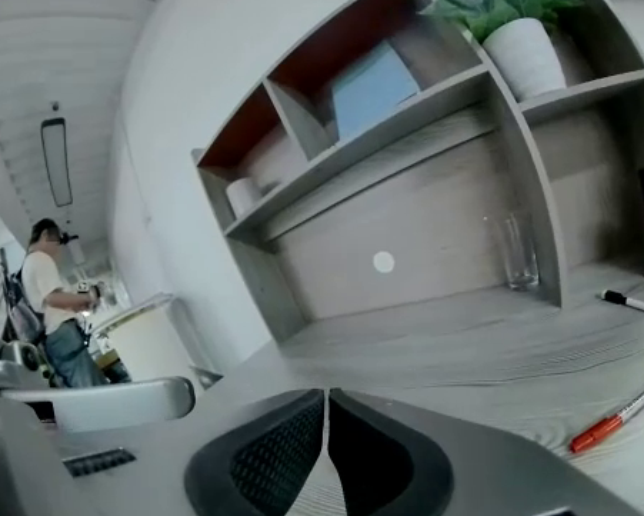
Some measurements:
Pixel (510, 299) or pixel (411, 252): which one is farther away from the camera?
pixel (411, 252)

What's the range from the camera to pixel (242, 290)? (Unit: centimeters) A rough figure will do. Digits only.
86

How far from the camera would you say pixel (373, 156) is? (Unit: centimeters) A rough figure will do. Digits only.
40

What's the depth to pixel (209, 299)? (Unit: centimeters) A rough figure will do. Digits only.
107

